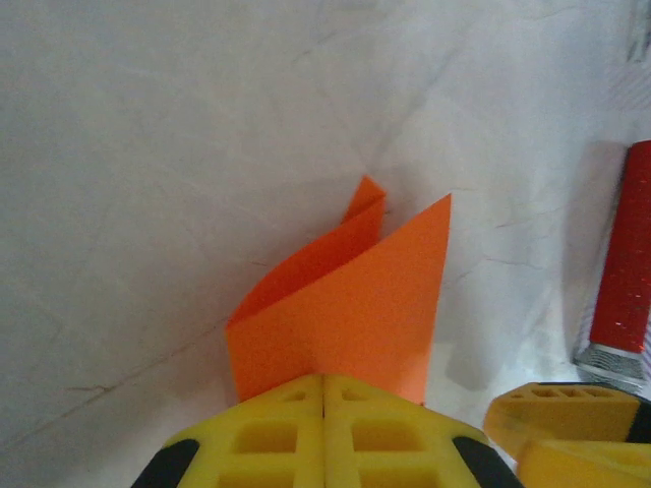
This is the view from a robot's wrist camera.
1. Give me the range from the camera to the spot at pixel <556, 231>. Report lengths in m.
0.27 m
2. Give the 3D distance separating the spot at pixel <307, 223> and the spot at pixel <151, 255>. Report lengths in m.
0.04 m
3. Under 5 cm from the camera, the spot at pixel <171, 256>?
No
